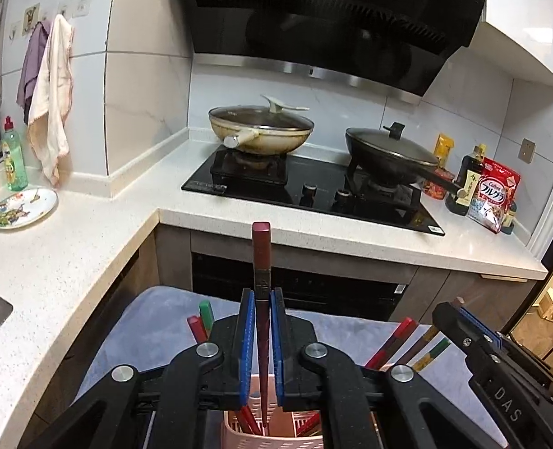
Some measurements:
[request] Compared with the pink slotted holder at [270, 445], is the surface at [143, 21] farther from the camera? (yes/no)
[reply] yes
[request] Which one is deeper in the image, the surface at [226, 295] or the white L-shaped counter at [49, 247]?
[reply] That's the surface at [226, 295].
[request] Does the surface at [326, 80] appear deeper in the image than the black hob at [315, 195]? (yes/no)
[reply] yes
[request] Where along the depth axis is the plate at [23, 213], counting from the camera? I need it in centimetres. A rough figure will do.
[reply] I'd estimate 46cm.
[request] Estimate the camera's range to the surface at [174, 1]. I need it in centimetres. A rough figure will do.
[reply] Somewhere near 63cm.
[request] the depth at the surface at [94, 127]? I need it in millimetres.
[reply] Close to 517mm.
